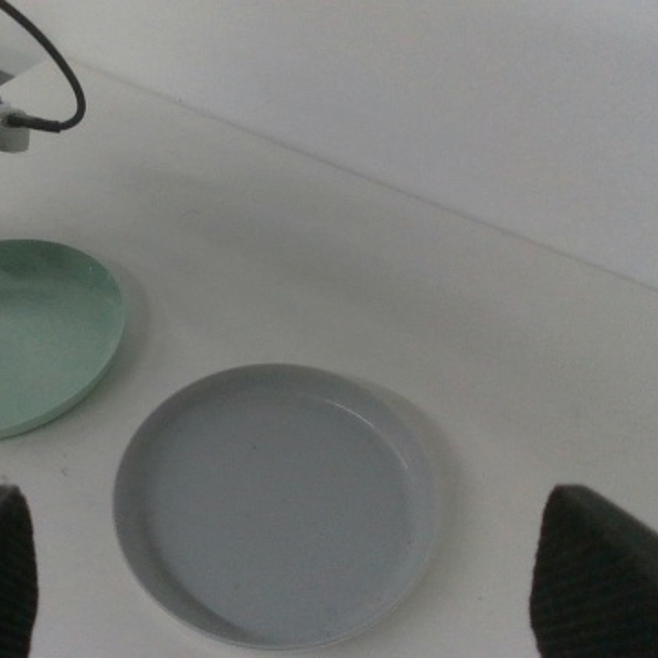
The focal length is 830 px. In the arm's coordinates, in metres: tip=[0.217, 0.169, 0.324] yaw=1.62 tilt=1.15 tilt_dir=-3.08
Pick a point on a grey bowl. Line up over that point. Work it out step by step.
Grey bowl: at (278, 503)
Spot straight below the gripper: below the picture
Error right in the picture: about 0.003 m
Error up in the picture: about 0.214 m
Picture right, in the arm's axes = (cos(yaw), sin(yaw)) = (cos(1.62), sin(1.62)) = (-0.049, 0.999)
Picture up, in the arm's axes = (-sin(yaw), cos(yaw)) = (-0.999, -0.049)
Move = error right * picture right + error up * picture up = 0.003 * (-0.049, 0.999) + 0.214 * (-0.999, -0.049) = (-0.214, -0.007) m
Target = tip + move = (0.217, 0.169) + (-0.214, -0.007) = (0.003, 0.162) m
Length of the move = sqrt((-0.214)^2 + (-0.007)^2) = 0.214 m
Already lined up (within 0.02 m)? 0.214 >= 0.02, so no
